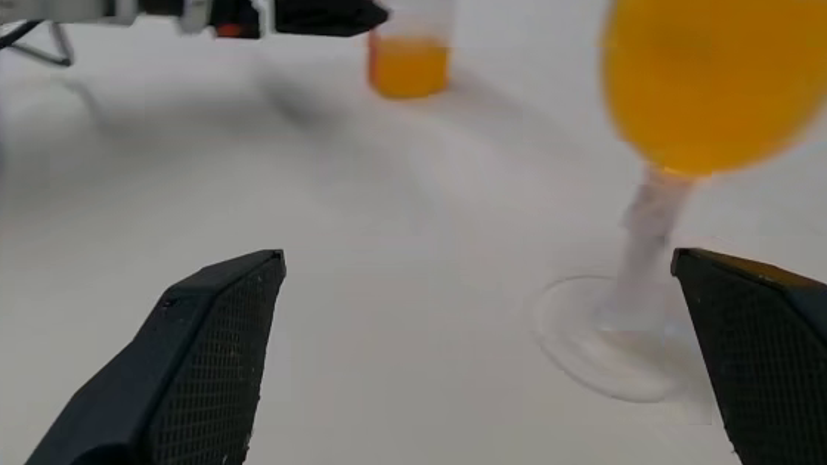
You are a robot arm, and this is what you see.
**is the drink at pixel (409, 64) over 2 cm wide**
Yes

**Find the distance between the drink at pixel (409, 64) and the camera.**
Approximately 41.1 cm

